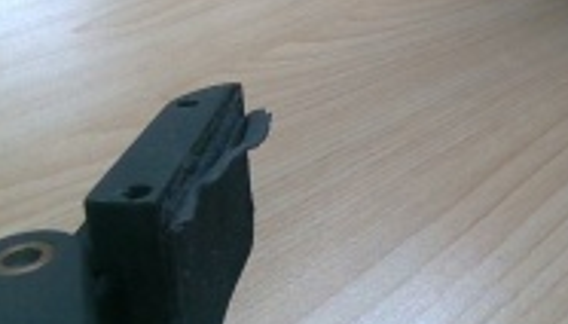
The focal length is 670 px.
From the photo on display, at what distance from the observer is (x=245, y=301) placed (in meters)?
0.203

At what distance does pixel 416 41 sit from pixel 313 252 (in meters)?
0.122

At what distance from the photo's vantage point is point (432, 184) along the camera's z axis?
0.234 meters

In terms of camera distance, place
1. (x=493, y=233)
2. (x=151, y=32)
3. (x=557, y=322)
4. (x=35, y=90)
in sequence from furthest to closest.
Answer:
(x=151, y=32) → (x=35, y=90) → (x=493, y=233) → (x=557, y=322)

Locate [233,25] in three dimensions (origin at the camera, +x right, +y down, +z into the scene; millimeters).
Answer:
(-20, -58, 291)

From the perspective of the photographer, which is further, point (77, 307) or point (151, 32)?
point (151, 32)

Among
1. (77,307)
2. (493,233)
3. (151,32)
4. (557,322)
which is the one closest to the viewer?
(77,307)

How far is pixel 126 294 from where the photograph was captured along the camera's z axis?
0.081m

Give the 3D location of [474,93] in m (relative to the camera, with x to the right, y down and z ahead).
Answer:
(0.079, -0.029, 0.267)

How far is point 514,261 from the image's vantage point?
0.695 ft

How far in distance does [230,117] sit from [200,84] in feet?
0.546

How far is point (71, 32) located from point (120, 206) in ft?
0.740

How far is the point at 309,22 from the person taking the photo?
0.295 m

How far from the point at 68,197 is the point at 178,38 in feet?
0.288

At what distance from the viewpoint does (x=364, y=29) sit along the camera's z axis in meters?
0.294

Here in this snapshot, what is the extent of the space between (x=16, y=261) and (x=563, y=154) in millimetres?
215

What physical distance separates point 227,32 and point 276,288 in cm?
12.7

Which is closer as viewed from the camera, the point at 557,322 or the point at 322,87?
the point at 557,322

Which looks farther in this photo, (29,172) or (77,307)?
(29,172)

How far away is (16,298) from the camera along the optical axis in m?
0.073

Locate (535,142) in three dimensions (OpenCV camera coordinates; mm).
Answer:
(99, -8, 248)

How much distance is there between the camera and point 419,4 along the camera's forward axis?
30.9cm

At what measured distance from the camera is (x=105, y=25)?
0.288 m
